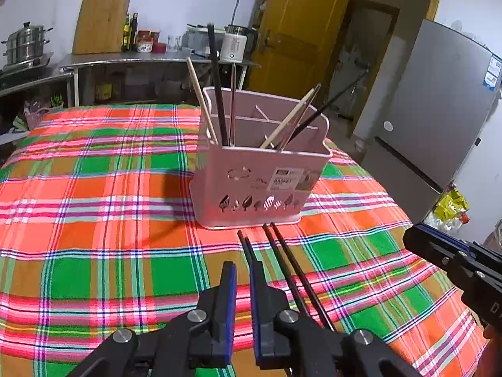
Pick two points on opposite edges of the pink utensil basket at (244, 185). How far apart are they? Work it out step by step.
Real span ≈ 17.4 cm
Edge pixels: (251, 226), (272, 95)
Apparent span = √((272 - 251)² + (226 - 95)²) = 133 px
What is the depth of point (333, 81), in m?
3.273
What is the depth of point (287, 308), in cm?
8.6
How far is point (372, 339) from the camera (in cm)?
6.1
